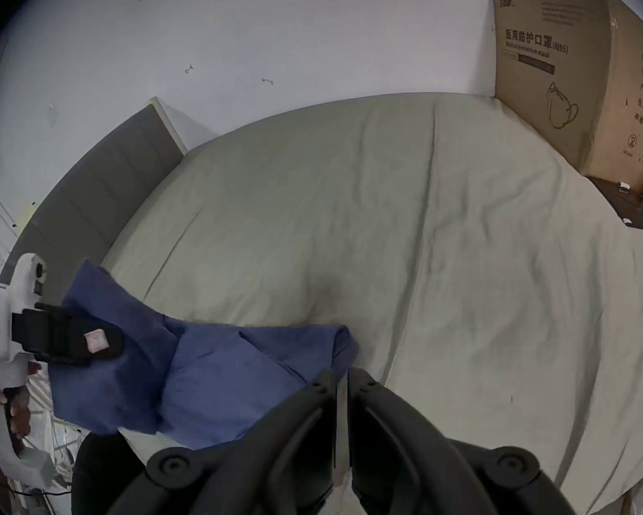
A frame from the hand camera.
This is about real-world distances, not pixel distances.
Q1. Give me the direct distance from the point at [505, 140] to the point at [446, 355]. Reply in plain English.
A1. From the point at [505, 140] to the point at [446, 355] it is 52.9 cm.

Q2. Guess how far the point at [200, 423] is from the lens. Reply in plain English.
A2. The point at [200, 423] lies at roughly 19.5 cm from the camera.

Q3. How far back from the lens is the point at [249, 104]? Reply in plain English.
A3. From the lens, the point at [249, 104] is about 88.3 cm away.

